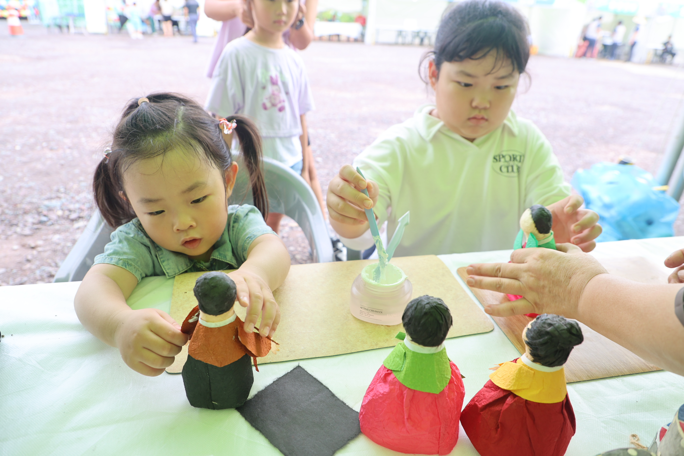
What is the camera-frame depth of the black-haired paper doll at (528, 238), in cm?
65.7
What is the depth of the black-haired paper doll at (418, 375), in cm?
46.6
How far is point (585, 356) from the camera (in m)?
0.642
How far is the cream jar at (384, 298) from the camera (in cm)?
68.8
